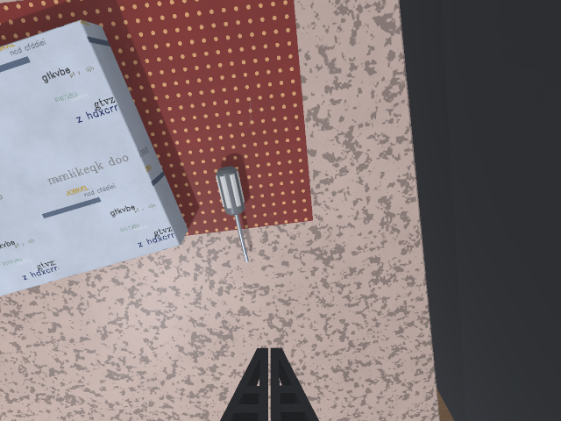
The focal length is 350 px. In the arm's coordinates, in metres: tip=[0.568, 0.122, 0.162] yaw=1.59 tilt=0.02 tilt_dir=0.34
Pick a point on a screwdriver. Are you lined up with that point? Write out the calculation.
Screwdriver: pixel (232, 197)
Going straight down, the gripper lands at: (268, 183)
Gap right in the picture ≈ -0.036 m
Gap up in the picture ≈ -0.008 m
Picture right, in the arm's axes = (cos(yaw), sin(yaw)) = (cos(1.59), sin(1.59)) = (-0.019, 1.000)
Picture up, in the arm's axes = (-sin(yaw), cos(yaw)) = (-1.000, -0.019)
Move = gap right * picture right + gap up * picture up = -0.036 * (-0.019, 1.000) + (-0.008) * (-1.000, -0.019) = (0.009, -0.036) m
New position = tip + move = (0.568, 0.122) + (0.009, -0.036) = (0.577, 0.086) m
Distance to move = sqrt(0.009^2 + (-0.036)^2) = 0.037 m
Lined up (within 0.02 m)? 0.037 >= 0.02, so no
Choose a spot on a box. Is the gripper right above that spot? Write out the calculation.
Box: pixel (74, 162)
Going straight down, the gripper lands at: (268, 183)
Gap right in the picture ≈ -0.179 m
Gap up in the picture ≈ 0.033 m
Picture right, in the arm's axes = (cos(yaw), sin(yaw)) = (cos(1.59), sin(1.59)) = (-0.019, 1.000)
Picture up, in the arm's axes = (-sin(yaw), cos(yaw)) = (-1.000, -0.019)
Move = gap right * picture right + gap up * picture up = -0.179 * (-0.019, 1.000) + 0.033 * (-1.000, -0.019) = (-0.030, -0.180) m
New position = tip + move = (0.568, 0.122) + (-0.030, -0.180) = (0.538, -0.058) m
Distance to move = sqrt((-0.030)^2 + (-0.180)^2) = 0.182 m
Lined up (within 0.02 m)? 0.182 >= 0.02, so no
